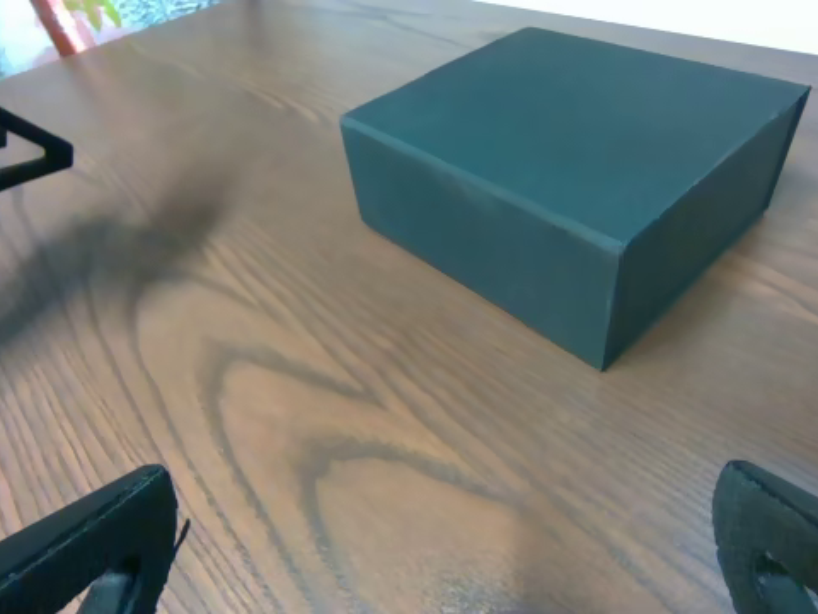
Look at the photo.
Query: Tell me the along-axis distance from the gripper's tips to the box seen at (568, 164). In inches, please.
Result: 8.1 inches
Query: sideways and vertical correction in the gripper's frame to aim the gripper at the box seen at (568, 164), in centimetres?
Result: right by 6.4 centimetres, up by 2.1 centimetres
